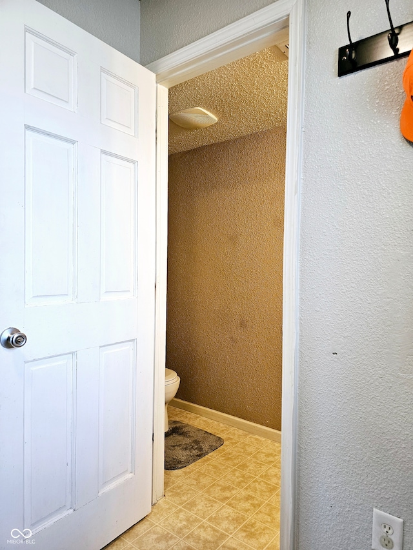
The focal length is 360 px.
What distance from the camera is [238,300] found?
9.45 feet

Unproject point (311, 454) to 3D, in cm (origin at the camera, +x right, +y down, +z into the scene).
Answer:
(35, 60, 123)

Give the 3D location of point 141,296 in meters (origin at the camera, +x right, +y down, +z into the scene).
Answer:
(-0.30, 0.10, 1.69)

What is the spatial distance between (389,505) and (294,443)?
12.4 inches

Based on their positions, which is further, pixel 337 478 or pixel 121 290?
pixel 121 290

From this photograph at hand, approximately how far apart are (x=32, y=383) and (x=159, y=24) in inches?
66.2

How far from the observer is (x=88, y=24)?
160cm

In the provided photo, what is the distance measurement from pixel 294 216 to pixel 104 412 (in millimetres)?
1099

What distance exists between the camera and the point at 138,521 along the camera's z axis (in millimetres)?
1701

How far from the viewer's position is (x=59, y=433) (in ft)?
4.45

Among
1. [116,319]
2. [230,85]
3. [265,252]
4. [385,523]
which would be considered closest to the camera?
[385,523]

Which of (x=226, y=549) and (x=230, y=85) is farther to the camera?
(x=230, y=85)

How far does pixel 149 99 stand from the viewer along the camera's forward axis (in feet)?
5.59

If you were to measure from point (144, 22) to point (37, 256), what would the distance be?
4.35ft

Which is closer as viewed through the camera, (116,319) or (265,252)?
(116,319)

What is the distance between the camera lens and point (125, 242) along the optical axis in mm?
1609

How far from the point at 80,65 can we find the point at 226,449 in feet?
7.73

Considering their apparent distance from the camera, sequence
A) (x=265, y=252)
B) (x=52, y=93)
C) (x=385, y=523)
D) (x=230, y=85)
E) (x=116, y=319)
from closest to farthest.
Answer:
(x=385, y=523) < (x=52, y=93) < (x=116, y=319) < (x=230, y=85) < (x=265, y=252)

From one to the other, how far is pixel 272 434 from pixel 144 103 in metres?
2.31

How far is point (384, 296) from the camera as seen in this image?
3.59 ft

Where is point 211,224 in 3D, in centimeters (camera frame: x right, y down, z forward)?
(5, -43, 306)

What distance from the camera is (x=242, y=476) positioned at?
214cm

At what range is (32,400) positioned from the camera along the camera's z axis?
50.4 inches
